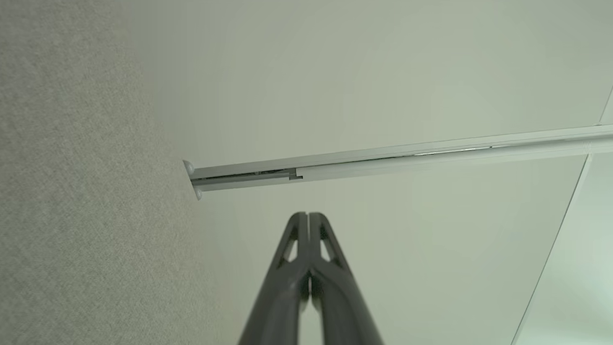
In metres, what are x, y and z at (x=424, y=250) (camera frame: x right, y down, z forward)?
(0.359, 0.238, 0.893)

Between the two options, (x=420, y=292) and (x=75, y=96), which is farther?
(x=420, y=292)

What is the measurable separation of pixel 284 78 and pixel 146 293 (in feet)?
1.75

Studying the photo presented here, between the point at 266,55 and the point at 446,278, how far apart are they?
852 millimetres

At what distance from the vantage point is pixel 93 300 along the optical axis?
195 millimetres

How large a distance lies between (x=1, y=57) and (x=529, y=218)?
1087 millimetres

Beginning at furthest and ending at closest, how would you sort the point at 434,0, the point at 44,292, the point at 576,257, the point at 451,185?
the point at 576,257 → the point at 451,185 → the point at 434,0 → the point at 44,292

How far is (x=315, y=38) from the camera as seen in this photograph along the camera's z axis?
646mm

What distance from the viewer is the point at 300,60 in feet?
2.18

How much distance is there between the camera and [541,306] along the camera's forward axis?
3.294 feet

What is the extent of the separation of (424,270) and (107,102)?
0.94 meters

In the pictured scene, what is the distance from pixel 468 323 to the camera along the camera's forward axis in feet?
3.42

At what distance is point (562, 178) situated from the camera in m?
0.80

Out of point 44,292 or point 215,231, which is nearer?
point 44,292

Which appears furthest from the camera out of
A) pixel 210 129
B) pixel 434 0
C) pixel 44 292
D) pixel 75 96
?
pixel 210 129

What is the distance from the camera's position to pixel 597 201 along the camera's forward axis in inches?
32.17

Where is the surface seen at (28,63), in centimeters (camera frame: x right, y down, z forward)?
(-16.6, -6.5, 18.4)

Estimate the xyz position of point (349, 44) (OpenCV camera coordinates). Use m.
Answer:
(0.092, -0.266, 0.653)

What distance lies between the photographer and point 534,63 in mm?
674

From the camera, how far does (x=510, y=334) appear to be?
1.08 m

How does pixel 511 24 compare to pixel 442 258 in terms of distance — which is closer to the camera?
pixel 511 24

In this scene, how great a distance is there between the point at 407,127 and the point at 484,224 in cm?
40.1

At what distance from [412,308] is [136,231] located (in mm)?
1002
